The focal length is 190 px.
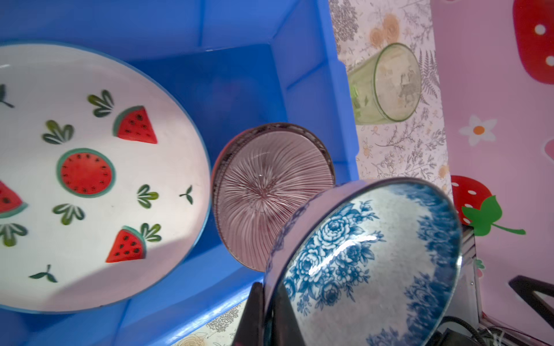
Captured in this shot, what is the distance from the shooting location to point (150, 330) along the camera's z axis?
155 mm

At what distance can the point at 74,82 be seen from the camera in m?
0.157

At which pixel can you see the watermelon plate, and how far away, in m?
(89, 174), 0.171 m

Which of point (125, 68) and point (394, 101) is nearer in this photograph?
point (125, 68)

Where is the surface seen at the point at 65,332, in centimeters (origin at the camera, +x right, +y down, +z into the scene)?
(-18.9, 13.1, 17.9)

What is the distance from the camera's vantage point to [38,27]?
0.133 meters

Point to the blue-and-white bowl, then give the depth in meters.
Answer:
[368,264], 0.141 meters

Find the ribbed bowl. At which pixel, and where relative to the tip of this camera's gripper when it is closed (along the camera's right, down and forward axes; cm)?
(269,191), offset (0.1, -4.1, 9.9)

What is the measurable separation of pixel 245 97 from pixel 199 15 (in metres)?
0.092

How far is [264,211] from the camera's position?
0.191 metres

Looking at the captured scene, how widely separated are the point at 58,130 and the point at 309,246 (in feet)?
0.718

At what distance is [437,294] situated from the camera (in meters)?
0.117

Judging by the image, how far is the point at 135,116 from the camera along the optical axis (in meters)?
0.177

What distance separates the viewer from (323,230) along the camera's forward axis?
0.135m

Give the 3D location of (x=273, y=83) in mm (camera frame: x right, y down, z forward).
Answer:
(6, -122, 260)

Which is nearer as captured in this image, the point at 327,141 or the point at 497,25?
the point at 327,141

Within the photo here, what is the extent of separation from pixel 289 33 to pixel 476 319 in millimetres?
842

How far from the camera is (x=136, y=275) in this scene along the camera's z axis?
0.190 meters

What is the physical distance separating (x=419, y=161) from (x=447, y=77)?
0.670 feet

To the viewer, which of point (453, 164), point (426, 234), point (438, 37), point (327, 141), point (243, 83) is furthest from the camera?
point (453, 164)
